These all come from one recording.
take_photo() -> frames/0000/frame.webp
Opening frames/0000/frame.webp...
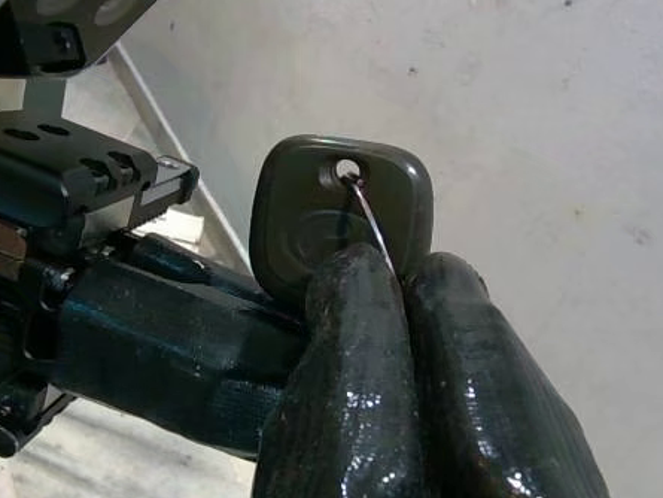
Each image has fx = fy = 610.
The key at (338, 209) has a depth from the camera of 11.8 cm.
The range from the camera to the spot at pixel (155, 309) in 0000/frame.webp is 11.6 cm.
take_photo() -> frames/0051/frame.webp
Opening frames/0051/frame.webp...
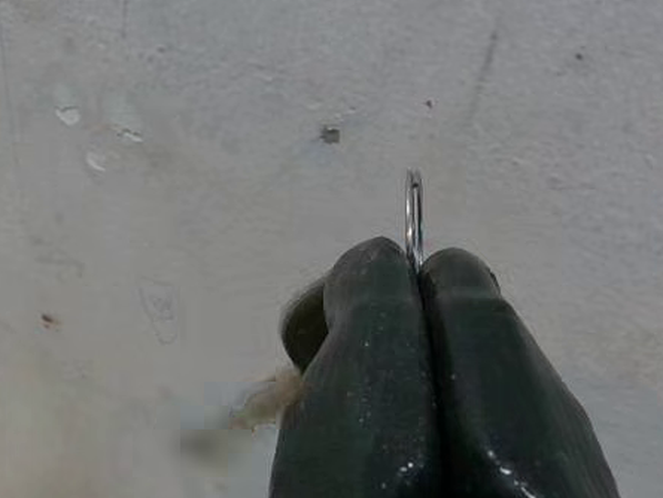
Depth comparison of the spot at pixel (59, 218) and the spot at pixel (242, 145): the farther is the spot at pixel (59, 218).
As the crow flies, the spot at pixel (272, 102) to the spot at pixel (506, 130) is 10.2 cm.
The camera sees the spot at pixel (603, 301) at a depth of 22.2 cm.
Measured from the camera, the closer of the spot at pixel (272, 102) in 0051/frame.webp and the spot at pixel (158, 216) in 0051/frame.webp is the spot at pixel (272, 102) in 0051/frame.webp.
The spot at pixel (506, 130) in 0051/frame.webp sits 21.7 cm from the camera.
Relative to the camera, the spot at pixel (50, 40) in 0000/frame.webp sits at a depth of 12.3 cm.
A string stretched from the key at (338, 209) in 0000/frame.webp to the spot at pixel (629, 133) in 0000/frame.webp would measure 62.4 cm.
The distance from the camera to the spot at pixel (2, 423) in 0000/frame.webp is 12.6 cm.
